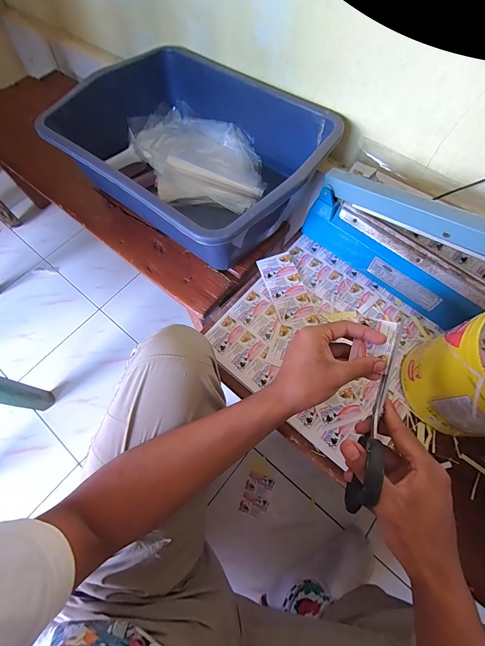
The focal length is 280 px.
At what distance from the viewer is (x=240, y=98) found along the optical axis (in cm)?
59.9

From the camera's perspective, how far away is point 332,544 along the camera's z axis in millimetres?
592

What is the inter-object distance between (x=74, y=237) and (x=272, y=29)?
81.7 centimetres

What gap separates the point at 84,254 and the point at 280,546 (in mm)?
992

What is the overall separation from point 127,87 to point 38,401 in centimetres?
77.2

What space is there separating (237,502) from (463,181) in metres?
0.772

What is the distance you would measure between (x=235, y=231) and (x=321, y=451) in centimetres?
34.6

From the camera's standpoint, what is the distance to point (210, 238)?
409 mm

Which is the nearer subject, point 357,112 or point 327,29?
point 327,29

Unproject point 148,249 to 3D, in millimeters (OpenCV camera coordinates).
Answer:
(-194, -151, 586)

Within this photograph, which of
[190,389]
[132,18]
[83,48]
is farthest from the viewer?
[83,48]

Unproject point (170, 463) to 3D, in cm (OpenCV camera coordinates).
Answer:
(-7.3, 14.3, 28.6)

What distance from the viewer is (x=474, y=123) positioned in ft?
1.371

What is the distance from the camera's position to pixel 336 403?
17.28 inches

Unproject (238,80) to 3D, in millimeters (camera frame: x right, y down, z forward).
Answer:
(-7, -484, 573)

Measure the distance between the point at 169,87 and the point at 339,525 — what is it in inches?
42.09

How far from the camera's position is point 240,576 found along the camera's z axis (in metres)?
0.588

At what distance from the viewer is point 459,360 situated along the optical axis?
1.069ft

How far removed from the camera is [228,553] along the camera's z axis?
0.609 metres

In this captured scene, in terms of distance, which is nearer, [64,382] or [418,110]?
[418,110]

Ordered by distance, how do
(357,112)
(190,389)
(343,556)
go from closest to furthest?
(190,389), (357,112), (343,556)

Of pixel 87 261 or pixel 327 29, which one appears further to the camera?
pixel 87 261

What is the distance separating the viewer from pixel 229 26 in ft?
1.828
